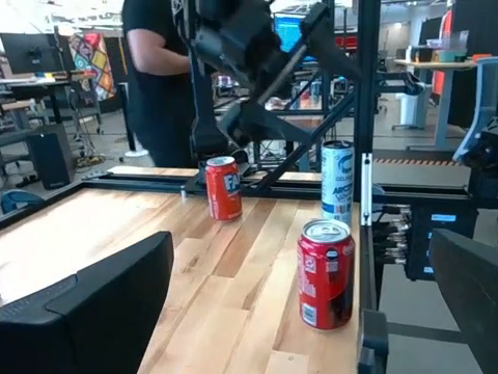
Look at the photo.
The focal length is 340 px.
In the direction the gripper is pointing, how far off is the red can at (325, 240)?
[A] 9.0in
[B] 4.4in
[A]
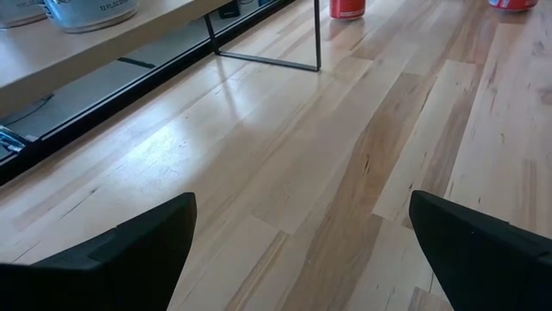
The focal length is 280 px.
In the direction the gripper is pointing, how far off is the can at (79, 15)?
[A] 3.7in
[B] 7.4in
[A]
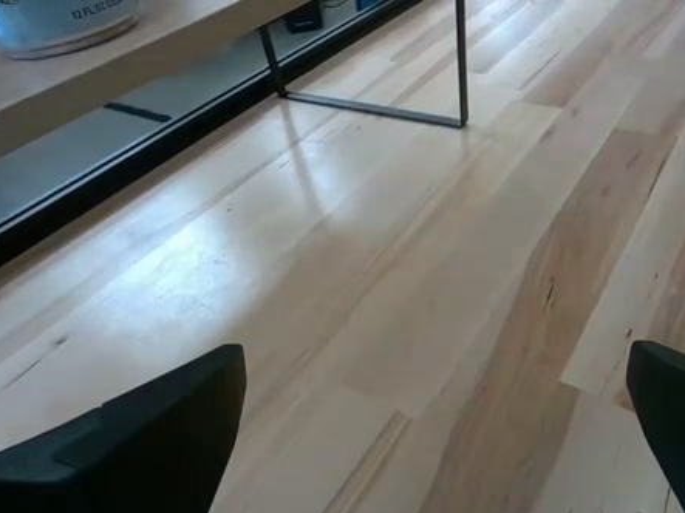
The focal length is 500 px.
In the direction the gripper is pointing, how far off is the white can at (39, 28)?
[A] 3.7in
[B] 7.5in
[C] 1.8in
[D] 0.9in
[A]
